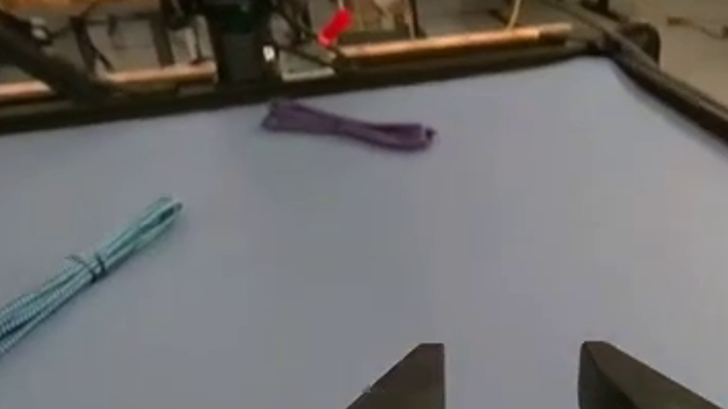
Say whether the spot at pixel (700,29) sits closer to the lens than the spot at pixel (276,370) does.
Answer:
nope
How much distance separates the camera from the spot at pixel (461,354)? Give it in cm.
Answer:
31.5 cm
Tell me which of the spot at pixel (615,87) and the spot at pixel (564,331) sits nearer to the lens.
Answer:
the spot at pixel (564,331)
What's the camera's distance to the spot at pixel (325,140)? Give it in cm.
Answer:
56.3 cm
